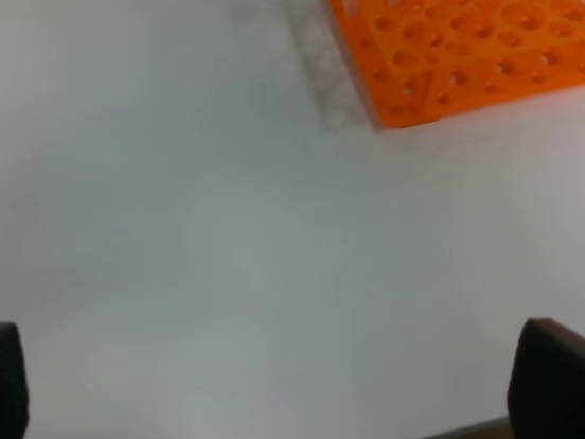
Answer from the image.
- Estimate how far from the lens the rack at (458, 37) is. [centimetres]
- It's about 46cm away.
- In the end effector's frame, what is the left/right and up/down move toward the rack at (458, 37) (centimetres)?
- Move 15cm to the right and 1cm up to align with the rack at (458, 37).
